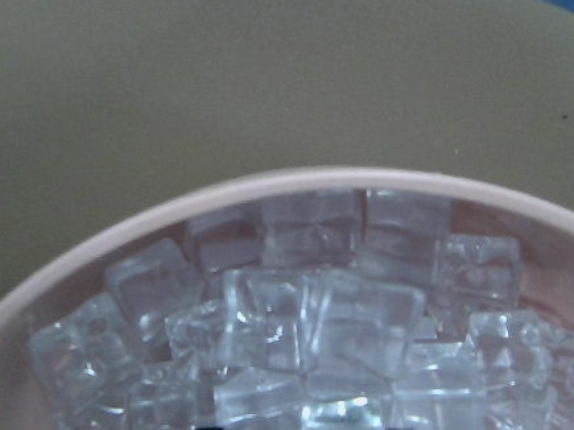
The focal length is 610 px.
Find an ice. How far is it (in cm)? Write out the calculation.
Pixel: (153, 282)
Edge pixels: (124, 314), (190, 266)
Apparent size = √((190 - 124)² + (314 - 266)²) = 82 px
Real size ≈ 2.3 cm
Depth = focal length · real size / apparent size = 610 · 2.3 / 82 = 17.1 cm
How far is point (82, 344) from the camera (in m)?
0.168
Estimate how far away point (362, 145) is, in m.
0.210
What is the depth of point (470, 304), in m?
0.162
